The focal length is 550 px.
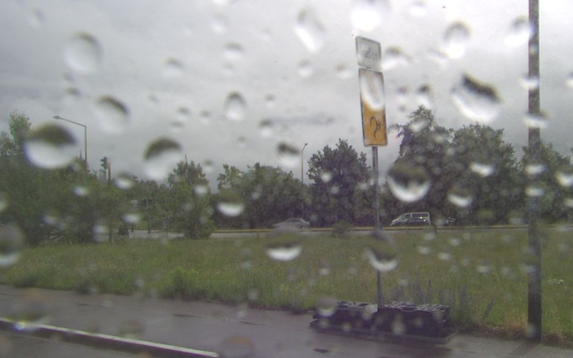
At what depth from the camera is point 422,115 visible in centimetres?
4606

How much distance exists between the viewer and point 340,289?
975 centimetres

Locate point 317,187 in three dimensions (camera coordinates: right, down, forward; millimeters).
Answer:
(4087, 1044, 71589)

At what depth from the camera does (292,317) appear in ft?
25.7

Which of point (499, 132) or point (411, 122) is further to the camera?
point (499, 132)

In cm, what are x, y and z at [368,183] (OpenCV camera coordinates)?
(1082, 58, 7219)

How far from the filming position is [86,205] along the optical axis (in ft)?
91.4

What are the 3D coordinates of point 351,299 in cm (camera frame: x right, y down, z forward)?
(97, 172, 812)

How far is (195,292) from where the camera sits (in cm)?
966

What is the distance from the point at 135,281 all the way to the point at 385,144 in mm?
6101

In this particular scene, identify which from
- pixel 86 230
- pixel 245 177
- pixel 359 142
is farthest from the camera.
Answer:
pixel 245 177

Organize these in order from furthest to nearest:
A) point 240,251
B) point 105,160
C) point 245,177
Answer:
point 245,177, point 105,160, point 240,251

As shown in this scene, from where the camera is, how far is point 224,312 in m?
8.38

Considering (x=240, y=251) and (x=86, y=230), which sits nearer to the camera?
(x=240, y=251)

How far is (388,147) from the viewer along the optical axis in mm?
7001

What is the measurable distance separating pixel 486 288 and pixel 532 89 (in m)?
5.03

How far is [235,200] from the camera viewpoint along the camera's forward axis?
72034mm

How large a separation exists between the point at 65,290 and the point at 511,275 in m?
9.73

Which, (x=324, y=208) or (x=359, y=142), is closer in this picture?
(x=359, y=142)

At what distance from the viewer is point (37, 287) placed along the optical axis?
38.9ft

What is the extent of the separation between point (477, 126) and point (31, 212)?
199 ft

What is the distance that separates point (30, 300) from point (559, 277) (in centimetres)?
1120

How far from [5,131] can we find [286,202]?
50.1m
